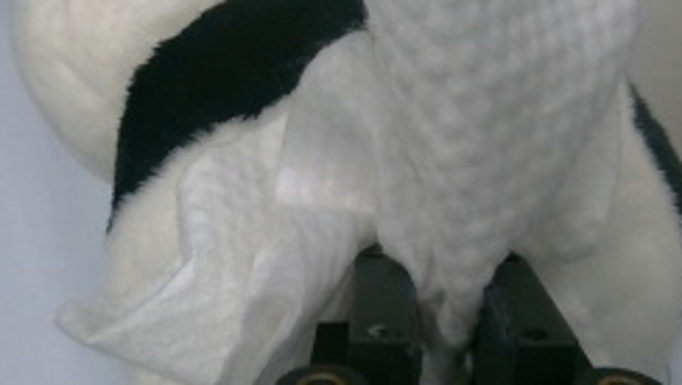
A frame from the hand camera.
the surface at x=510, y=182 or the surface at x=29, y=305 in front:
the surface at x=510, y=182
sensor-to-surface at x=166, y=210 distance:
12.8 cm
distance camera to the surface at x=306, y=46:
12.3 cm
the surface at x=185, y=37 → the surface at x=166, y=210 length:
3.8 cm
